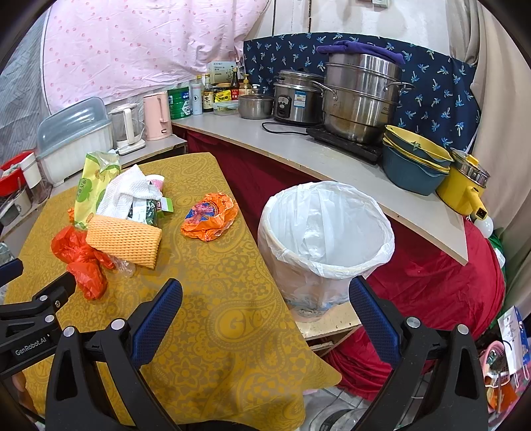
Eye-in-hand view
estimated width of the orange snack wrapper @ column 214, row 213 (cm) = 10.5
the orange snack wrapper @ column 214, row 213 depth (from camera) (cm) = 37.4
